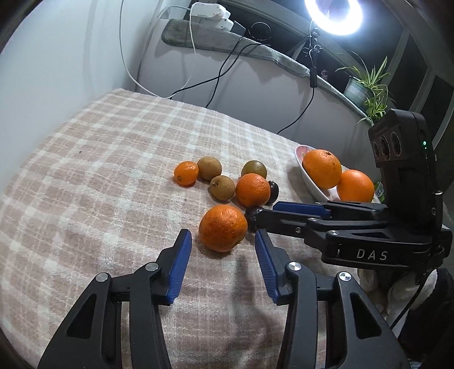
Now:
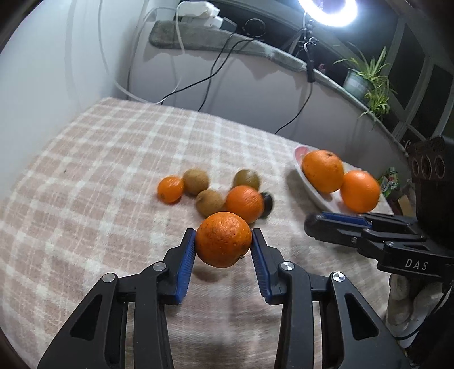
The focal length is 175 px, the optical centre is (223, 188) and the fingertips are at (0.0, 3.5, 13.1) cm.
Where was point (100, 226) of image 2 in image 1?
[118, 203]
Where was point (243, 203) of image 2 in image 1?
[253, 188]
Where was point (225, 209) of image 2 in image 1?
[234, 196]
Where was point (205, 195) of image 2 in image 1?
[219, 179]
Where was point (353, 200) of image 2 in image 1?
[348, 196]
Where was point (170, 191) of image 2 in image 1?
[187, 174]
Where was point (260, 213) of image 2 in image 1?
[268, 198]
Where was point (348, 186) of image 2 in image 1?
[344, 182]
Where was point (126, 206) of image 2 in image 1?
[144, 186]
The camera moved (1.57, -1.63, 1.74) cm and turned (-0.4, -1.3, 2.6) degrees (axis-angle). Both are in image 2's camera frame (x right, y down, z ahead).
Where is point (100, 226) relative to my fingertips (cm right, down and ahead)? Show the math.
Same point in image 1: (118, 203)
Lens distortion: too large to triangulate
Estimated depth ≈ 12.0 cm
Right of the camera ≈ -10.5 cm
Down from the camera ≈ 3.2 cm
From the fingertips = (right, down, depth) − fingertips = (-10.5, 3.2, 12.0) − (0.0, 3.5, 13.1) = (-10.5, -0.3, -1.1) cm
Would the fingertips close on that exact spot? no
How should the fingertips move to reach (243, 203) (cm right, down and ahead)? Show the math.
Same point in image 1: (253, 188)
Lens distortion: small
With the camera's turn undone = (253, 188) rotated by (0.4, 1.3, -2.6) degrees = (257, 185)
Parallax in y = 185 − 203 = -18 px
Pixels from centre = 185 − 188 = -3 px
Depth = (focal length × move down − pixels from centre × move ahead) ÷ parallax = (175 × (-1.63) − (-3) × 1.74) ÷ (-18) = (-285.25 − (-5.22)) ÷ (-18) = -280.03 ÷ (-18) = 15.6 cm
Right of the camera = (x − centre x) × depth ÷ focal length = (243 − 223) × 15.6 ÷ 175 = 1.8 cm
Down from the camera = (y − centre y) × depth ÷ focal length = (203 − 188) × 15.6 ÷ 175 = 1.3 cm
From the fingertips = (right, down, depth) − fingertips = (1.8, 1.3, 15.6) − (0.0, 3.5, 13.1) = (1.8, -2.2, 2.5) cm
Would the fingertips close on that exact spot? no
